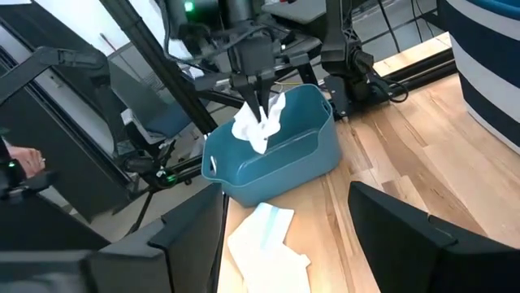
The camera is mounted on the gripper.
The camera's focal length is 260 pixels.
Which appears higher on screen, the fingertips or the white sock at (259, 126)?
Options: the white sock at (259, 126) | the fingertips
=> the white sock at (259, 126)
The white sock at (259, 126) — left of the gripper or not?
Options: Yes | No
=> Yes
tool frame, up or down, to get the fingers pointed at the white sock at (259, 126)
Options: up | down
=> down
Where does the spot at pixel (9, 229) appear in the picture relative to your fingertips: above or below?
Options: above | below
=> below
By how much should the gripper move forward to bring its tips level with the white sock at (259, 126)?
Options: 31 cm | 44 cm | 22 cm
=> 31 cm
